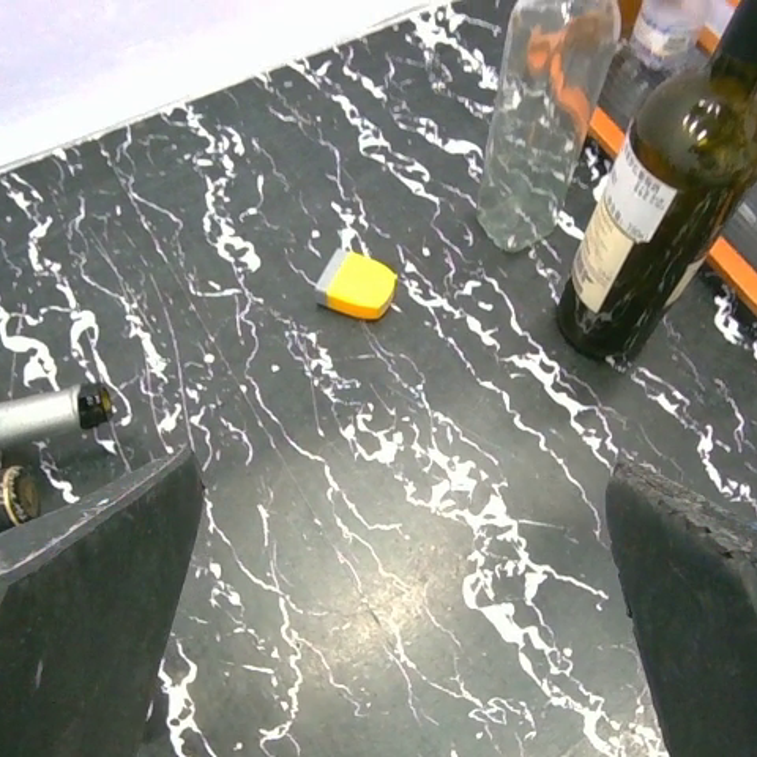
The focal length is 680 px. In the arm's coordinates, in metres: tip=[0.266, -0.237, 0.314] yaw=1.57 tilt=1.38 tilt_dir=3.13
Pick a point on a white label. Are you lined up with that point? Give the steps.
White label: pixel (637, 196)
Where the gripper would land, going straight down: (374, 652)
Offset right in the picture: about 0.137 m
Offset up in the picture: about 0.217 m
Picture right, in the arm's axes = (cos(yaw), sin(yaw)) = (cos(1.57), sin(1.57)) = (0.001, 1.000)
Picture up, in the arm's axes = (-sin(yaw), cos(yaw)) = (-1.000, 0.001)
Move = offset right * picture right + offset up * picture up = 0.137 * (0.001, 1.000) + 0.217 * (-1.000, 0.001) = (-0.217, 0.137) m
Goal = tip + move = (0.266, -0.237) + (-0.217, 0.137) = (0.049, -0.100) m
Distance to move = sqrt((-0.217)^2 + 0.137^2) = 0.257 m
Lined up (within 0.02 m)? 0.257 >= 0.02, so no
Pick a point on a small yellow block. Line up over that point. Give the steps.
Small yellow block: pixel (355, 287)
Where the gripper would land, going straight down: (374, 652)
Offset right in the picture: about -0.020 m
Offset up in the picture: about 0.251 m
Picture right, in the arm's axes = (cos(yaw), sin(yaw)) = (cos(1.57), sin(1.57)) = (0.001, 1.000)
Picture up, in the arm's axes = (-sin(yaw), cos(yaw)) = (-1.000, 0.001)
Move = offset right * picture right + offset up * picture up = -0.020 * (0.001, 1.000) + 0.251 * (-1.000, 0.001) = (-0.251, -0.020) m
Goal = tip + move = (0.266, -0.237) + (-0.251, -0.020) = (0.015, -0.257) m
Distance to move = sqrt((-0.251)^2 + (-0.020)^2) = 0.252 m
Lined up before moving (within 0.02 m)? 0.252 >= 0.02, so no
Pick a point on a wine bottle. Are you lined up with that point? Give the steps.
Wine bottle: pixel (694, 156)
Where the gripper would land, going straight down: (374, 652)
Offset right in the picture: about 0.154 m
Offset up in the picture: about 0.213 m
Picture right, in the arm's axes = (cos(yaw), sin(yaw)) = (cos(1.57), sin(1.57)) = (0.001, 1.000)
Picture up, in the arm's axes = (-sin(yaw), cos(yaw)) = (-1.000, 0.001)
Move = offset right * picture right + offset up * picture up = 0.154 * (0.001, 1.000) + 0.213 * (-1.000, 0.001) = (-0.213, 0.154) m
Goal = tip + move = (0.266, -0.237) + (-0.213, 0.154) = (0.053, -0.083) m
Distance to move = sqrt((-0.213)^2 + 0.154^2) = 0.263 m
Lined up (within 0.02 m)? 0.263 >= 0.02, so no
